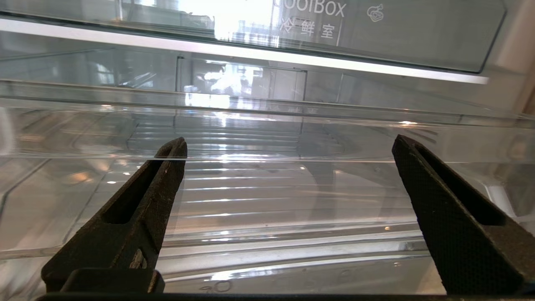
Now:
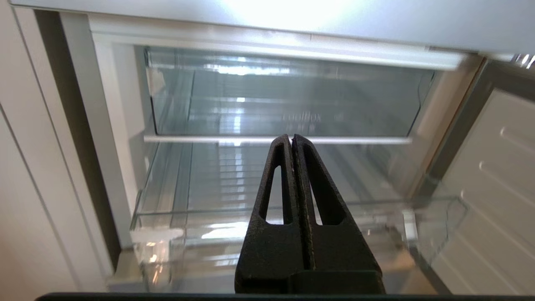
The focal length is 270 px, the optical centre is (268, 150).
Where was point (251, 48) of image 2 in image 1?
out of view
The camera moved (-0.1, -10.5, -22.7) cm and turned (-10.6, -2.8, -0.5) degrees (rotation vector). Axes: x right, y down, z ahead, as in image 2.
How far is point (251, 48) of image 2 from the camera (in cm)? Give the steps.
Same point in image 1: out of view, so can't triangulate
Depth ~ 32.0 cm
